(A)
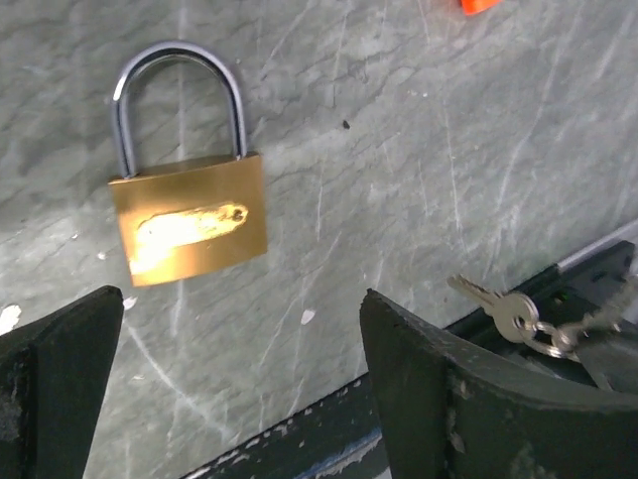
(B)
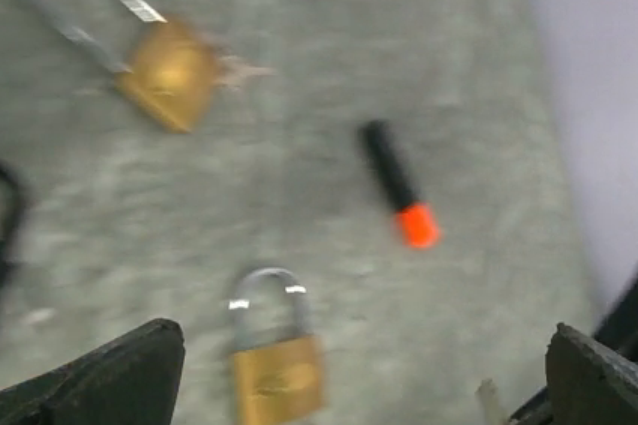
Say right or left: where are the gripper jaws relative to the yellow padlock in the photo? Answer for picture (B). right
